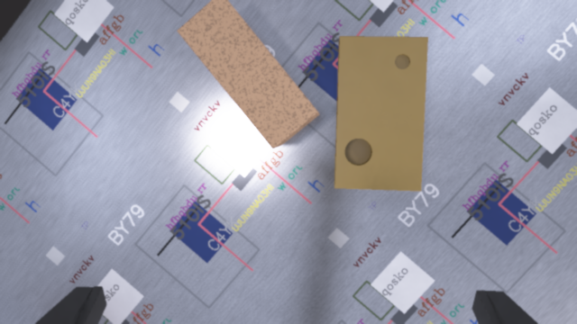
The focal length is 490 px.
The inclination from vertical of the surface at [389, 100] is 90°.
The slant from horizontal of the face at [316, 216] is 0°.
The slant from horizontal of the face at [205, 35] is 0°.
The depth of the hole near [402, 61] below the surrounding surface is 4 mm.
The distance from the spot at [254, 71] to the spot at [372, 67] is 110 mm.
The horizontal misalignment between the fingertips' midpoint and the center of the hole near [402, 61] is 127 mm.
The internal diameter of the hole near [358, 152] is 24 mm.
